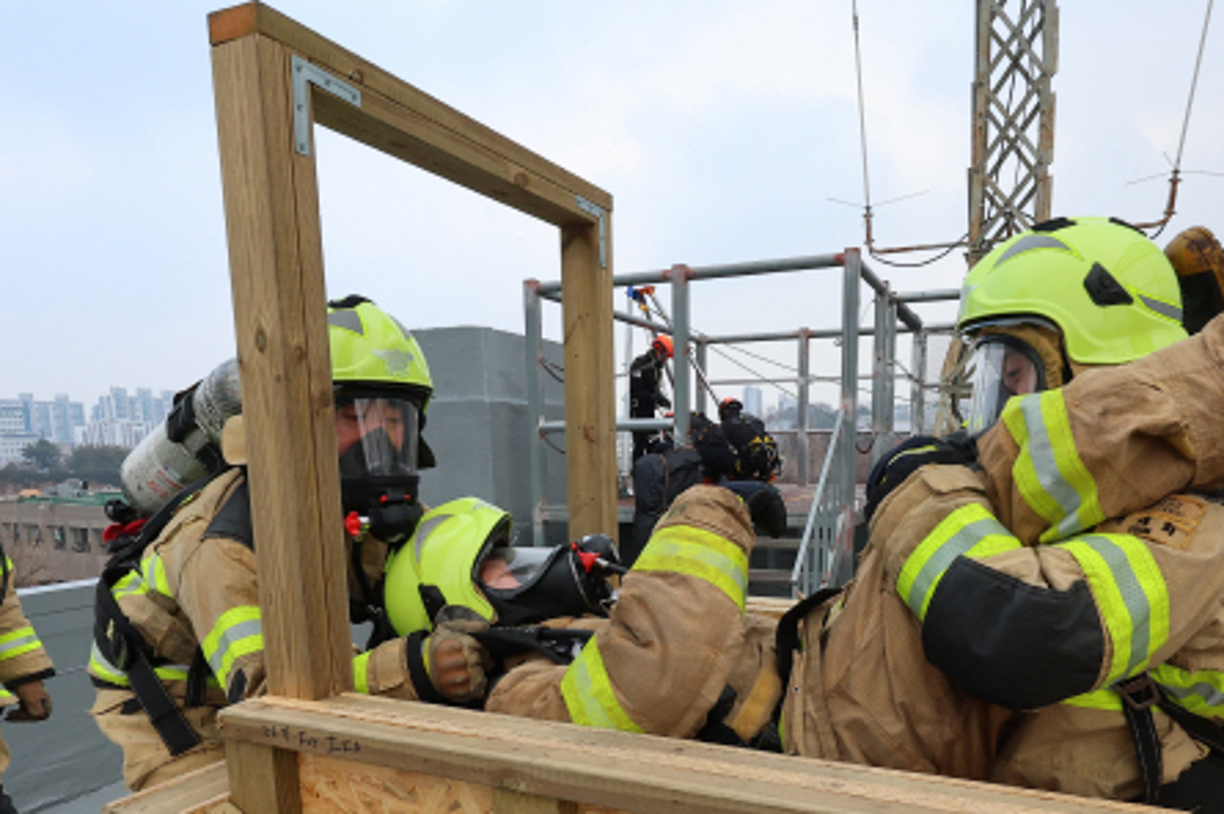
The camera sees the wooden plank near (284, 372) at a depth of 1.282 meters.
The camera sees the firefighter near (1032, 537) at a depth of 1.238 meters.
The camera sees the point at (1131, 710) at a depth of 1.202 meters.
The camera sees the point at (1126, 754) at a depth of 1.215 meters.
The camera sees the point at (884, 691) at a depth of 1.288 meters.
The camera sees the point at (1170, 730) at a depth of 1.250 meters.
